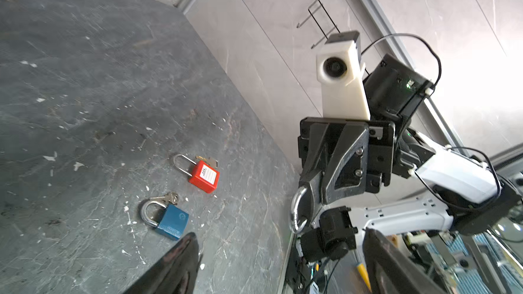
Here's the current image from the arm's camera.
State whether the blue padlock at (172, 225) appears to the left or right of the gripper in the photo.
left
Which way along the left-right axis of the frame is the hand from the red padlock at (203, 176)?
right
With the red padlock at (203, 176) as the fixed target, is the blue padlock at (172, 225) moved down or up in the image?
up
